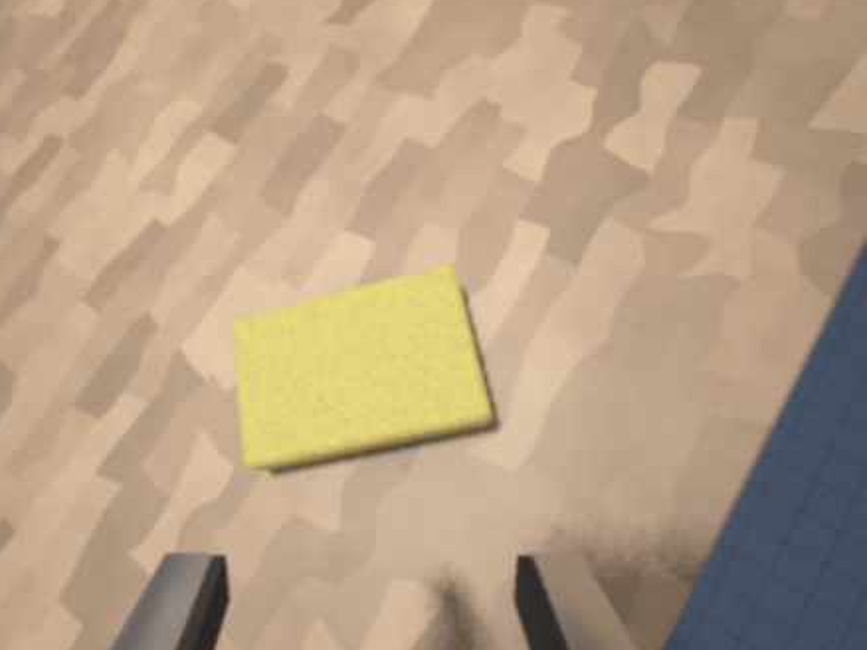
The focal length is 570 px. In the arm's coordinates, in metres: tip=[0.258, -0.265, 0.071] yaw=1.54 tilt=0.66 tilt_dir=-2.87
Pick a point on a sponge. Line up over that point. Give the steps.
Sponge: at (357, 371)
Spot straight below the gripper: (457, 536)
Error right in the picture ~ -0.038 m
Error up in the picture ~ 0.070 m
Picture right, in the arm's axes = (cos(yaw), sin(yaw)) = (cos(1.54), sin(1.54)) = (0.031, 1.000)
Picture up, in the arm's axes = (-sin(yaw), cos(yaw)) = (-1.000, 0.031)
Move = error right * picture right + error up * picture up = -0.038 * (0.031, 1.000) + 0.070 * (-1.000, 0.031) = (-0.071, -0.036) m
Target = tip + move = (0.258, -0.265) + (-0.071, -0.036) = (0.187, -0.301) m
Distance to move = sqrt((-0.071)**2 + (-0.036)**2) = 0.080 m
Lined up already (within 0.02 m)? 0.080 >= 0.02, so no
